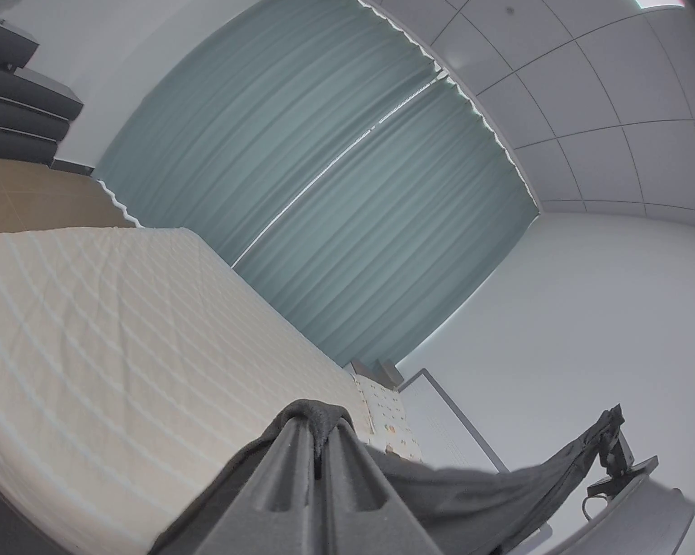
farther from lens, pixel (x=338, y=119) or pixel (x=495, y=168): pixel (x=495, y=168)
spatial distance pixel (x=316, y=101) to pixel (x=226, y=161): 2.8ft
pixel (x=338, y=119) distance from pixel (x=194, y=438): 6.8ft
